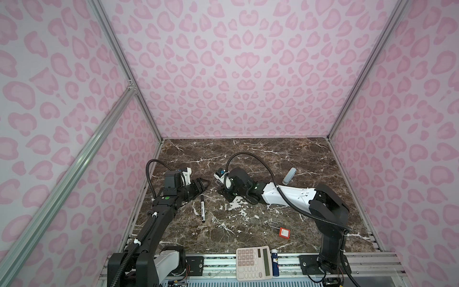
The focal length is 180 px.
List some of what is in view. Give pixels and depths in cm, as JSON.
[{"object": "blue white glue stick", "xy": [275, 266], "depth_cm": 72.4}, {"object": "pink white calculator", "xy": [252, 264], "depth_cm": 73.7}, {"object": "aluminium front rail", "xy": [218, 266], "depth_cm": 76.1}]
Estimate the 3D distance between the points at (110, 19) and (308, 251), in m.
1.30
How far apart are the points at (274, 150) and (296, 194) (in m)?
0.64
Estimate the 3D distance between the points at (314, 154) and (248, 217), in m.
0.59
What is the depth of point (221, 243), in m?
0.81
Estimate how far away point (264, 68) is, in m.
0.92
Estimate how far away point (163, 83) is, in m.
0.97
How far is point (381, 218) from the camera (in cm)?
85.3
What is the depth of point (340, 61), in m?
0.89
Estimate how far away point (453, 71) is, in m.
0.57
